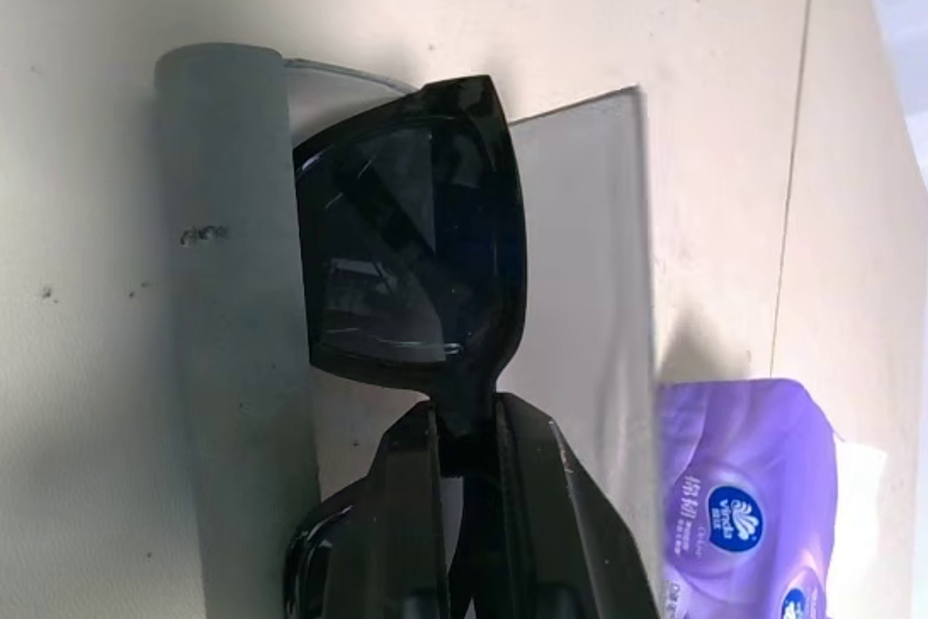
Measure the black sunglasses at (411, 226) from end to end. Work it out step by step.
Actual size ~ 6.0 cm
Opposite edges: (401, 96), (425, 391)
Size in the image = sqrt((425 - 401)**2 + (391 - 96)**2) = 296 px
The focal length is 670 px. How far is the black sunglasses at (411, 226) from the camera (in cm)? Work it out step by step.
Distance from the camera = focal length * actual size / size in the image = 670 * 6.0 / 296 = 13.6 cm
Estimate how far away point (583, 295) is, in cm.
17.5
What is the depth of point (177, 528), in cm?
14.6
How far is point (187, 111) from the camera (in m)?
0.130
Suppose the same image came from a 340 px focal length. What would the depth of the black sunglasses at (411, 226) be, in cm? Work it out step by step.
Distance from the camera = focal length * actual size / size in the image = 340 * 6.0 / 296 = 6.9 cm
